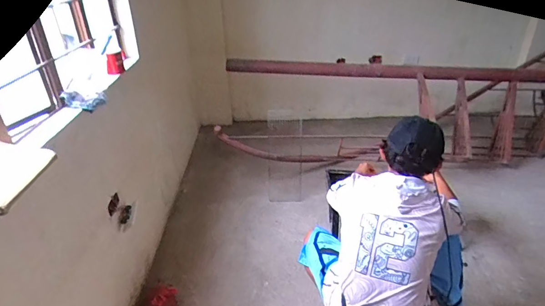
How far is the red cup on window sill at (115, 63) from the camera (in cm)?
155.6
